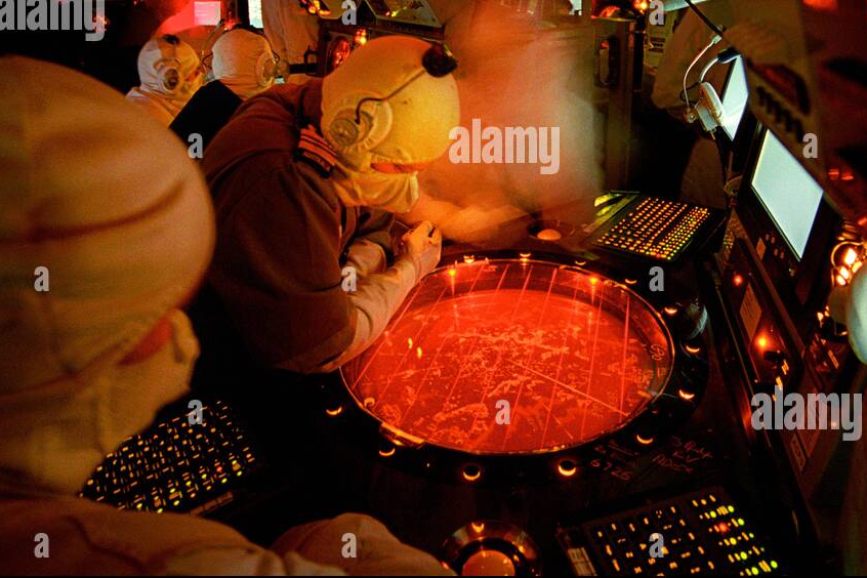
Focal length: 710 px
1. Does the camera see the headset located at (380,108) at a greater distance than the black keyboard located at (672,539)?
yep
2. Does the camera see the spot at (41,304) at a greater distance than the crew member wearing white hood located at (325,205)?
nope
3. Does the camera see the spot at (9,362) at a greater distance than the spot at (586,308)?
nope
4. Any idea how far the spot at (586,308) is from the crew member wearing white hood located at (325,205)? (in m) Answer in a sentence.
The real-world distance between the spot at (586,308) and the crew member wearing white hood located at (325,205) is approximately 0.60 m.
